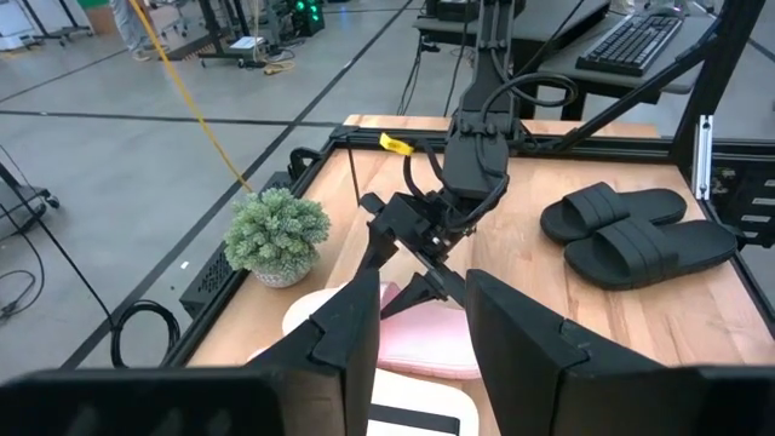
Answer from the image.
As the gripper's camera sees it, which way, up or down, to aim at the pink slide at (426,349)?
Down

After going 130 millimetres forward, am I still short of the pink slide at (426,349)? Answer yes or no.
Yes

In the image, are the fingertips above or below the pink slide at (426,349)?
Above

